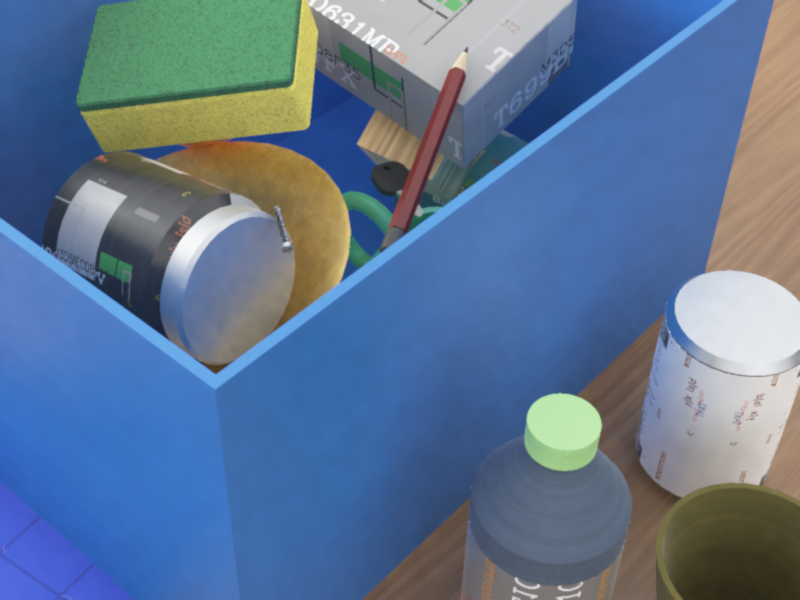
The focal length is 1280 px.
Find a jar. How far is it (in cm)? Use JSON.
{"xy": [174, 253], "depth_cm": 57.7}
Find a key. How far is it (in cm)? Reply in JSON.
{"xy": [392, 180], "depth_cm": 69.6}
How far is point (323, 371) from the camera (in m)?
0.500
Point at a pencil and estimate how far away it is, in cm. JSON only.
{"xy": [426, 153], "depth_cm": 62.8}
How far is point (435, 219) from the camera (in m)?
0.516
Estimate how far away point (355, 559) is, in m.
0.612
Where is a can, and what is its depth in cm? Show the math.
Pixel: (720, 382)
Edge pixels: (651, 370), (792, 403)
Size in the image = √((792 - 651)² + (403 - 370)²) = 145 px
Real size ≈ 7.1 cm
Depth = focal length × real size / size in the image = 1280 × 7.1 / 145 = 62.7 cm
